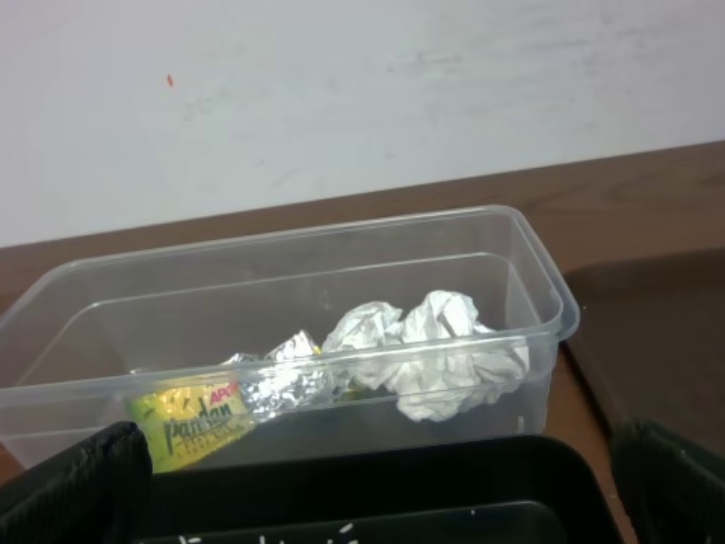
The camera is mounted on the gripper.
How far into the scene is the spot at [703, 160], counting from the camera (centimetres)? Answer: About 54.9 centimetres.
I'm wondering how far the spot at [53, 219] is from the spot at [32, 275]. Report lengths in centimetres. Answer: About 9.5 centimetres.
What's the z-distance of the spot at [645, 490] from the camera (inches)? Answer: About 3.2 inches.
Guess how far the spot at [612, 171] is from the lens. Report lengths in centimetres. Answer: About 55.9 centimetres.
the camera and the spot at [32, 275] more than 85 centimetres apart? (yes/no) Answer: No.
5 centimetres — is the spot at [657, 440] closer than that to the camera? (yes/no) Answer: No.
